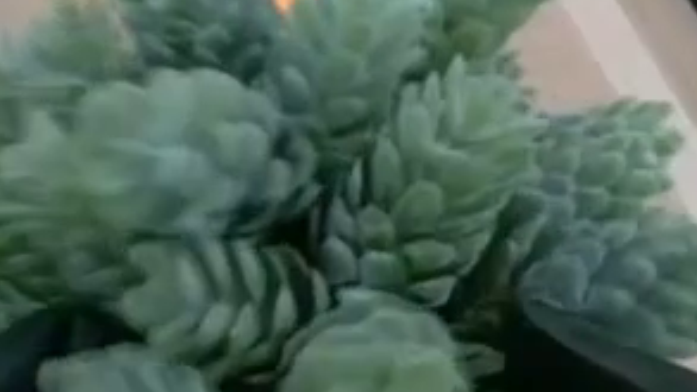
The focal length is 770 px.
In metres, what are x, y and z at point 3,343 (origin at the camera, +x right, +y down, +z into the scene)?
(-0.041, 0.018, 0.086)

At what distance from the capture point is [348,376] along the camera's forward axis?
8.8cm

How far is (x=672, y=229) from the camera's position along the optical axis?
122mm

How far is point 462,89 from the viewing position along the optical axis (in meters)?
0.107

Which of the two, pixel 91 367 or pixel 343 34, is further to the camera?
pixel 343 34

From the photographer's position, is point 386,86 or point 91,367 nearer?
point 91,367

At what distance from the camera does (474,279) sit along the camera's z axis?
0.367 ft

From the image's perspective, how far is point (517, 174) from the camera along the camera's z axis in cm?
10.7

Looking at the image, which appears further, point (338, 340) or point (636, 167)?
point (636, 167)

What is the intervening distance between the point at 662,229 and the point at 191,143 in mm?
71

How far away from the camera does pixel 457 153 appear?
104 millimetres

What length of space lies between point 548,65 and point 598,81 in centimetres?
1.9

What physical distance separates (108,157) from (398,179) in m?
0.038

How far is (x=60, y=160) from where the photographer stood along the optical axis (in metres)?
0.094

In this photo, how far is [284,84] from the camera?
0.348 feet

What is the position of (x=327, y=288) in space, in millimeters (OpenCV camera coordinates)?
(-3, 12, 102)

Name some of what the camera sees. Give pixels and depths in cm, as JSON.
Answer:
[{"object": "green plant ball", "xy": [289, 272], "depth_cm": 9.9}]
